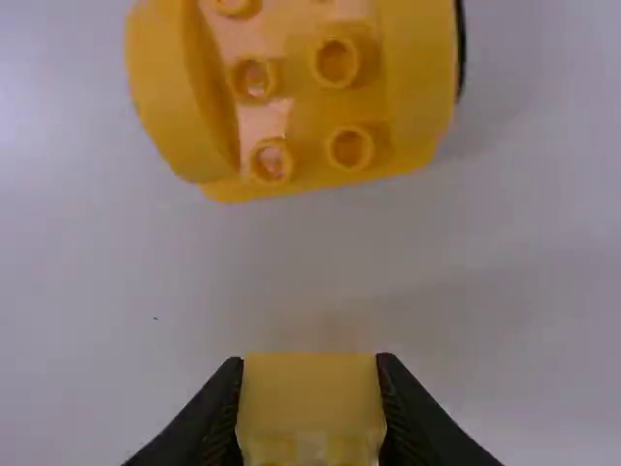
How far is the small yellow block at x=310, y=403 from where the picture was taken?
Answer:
Approximately 0.080m.
